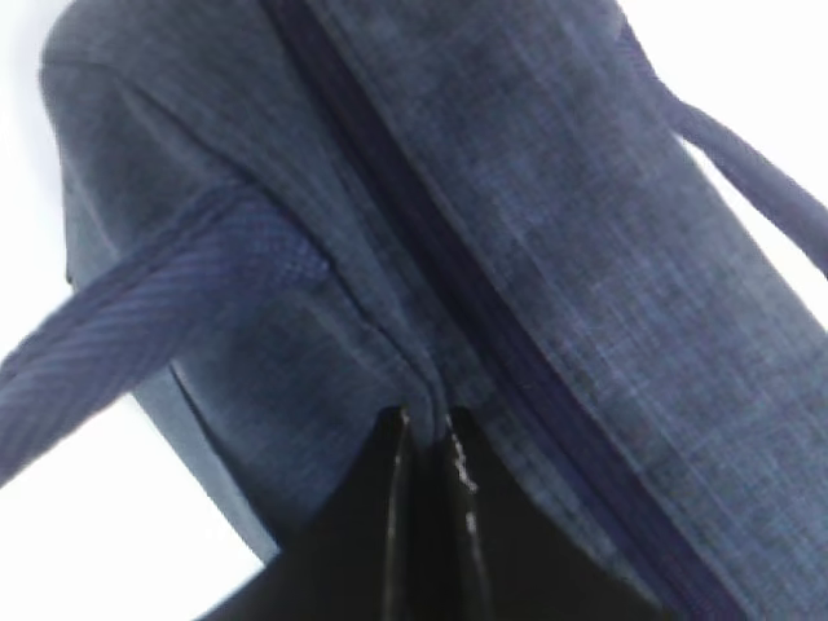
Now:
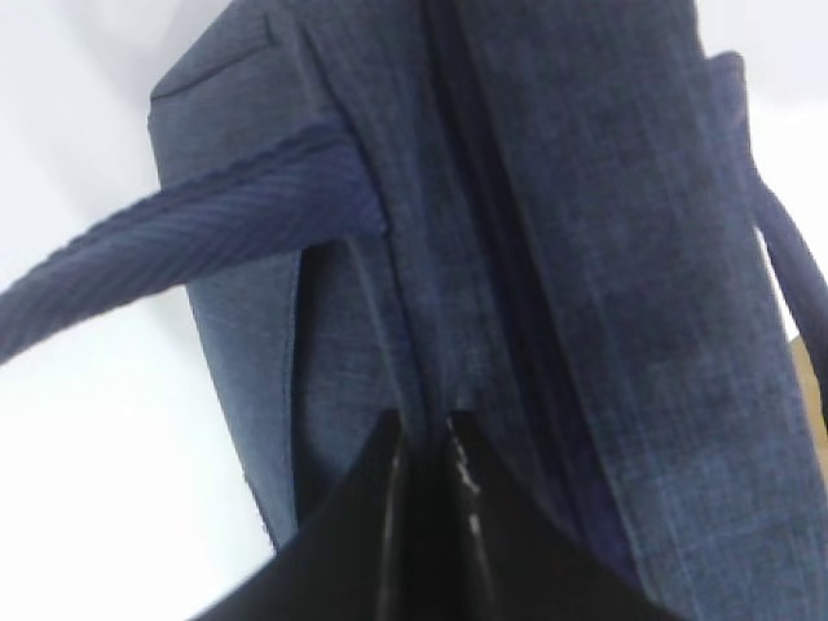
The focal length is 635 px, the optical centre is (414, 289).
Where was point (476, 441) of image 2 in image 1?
on the gripper
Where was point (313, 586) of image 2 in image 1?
on the gripper
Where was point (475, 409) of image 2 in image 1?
moved
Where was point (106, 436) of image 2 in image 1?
out of view
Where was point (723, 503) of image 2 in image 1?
moved
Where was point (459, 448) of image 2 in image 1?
on the gripper
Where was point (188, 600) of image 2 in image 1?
out of view
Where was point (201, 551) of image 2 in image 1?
out of view
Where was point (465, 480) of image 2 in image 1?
on the gripper
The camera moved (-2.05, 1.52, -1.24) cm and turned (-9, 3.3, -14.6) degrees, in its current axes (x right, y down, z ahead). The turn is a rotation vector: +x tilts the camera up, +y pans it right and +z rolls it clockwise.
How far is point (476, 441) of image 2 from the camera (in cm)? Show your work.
In image 1: it moves with the camera, so can't triangulate
Depth ≈ 10.1 cm
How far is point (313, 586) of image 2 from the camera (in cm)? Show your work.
In image 1: it moves with the camera, so can't triangulate
Depth ≈ 6.6 cm
